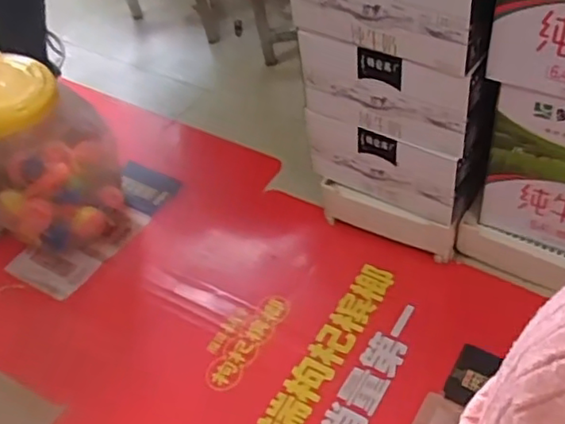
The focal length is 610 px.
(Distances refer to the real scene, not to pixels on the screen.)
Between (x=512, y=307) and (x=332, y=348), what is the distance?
0.304 m

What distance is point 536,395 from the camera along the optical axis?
196mm

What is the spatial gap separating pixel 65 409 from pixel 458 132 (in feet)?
2.353

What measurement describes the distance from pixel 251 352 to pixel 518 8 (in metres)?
0.653

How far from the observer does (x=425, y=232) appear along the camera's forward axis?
1.030m

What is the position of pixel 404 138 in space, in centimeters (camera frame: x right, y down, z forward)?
(18.9, -11.3, 92.4)

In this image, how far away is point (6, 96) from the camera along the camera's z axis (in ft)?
3.352

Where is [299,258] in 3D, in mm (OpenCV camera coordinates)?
(36, 85, 1130)

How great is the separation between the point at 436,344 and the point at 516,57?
1.532 feet

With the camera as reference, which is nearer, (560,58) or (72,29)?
(560,58)

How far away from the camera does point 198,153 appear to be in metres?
1.361

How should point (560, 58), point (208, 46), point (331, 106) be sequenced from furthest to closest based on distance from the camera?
point (208, 46)
point (331, 106)
point (560, 58)

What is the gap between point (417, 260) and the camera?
1.058 metres

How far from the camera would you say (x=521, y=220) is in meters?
0.938

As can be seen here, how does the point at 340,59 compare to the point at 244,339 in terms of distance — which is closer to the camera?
the point at 340,59

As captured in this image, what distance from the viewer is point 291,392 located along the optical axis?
94.8 centimetres

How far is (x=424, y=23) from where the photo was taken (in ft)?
2.538

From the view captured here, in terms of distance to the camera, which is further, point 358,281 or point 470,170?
point 358,281

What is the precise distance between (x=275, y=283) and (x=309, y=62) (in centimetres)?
38.5

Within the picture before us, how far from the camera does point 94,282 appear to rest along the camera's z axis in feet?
3.867

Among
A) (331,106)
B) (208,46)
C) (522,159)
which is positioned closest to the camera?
(522,159)

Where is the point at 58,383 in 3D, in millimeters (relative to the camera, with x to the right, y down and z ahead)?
(-338, 266, 1033)

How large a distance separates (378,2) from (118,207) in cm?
67.8
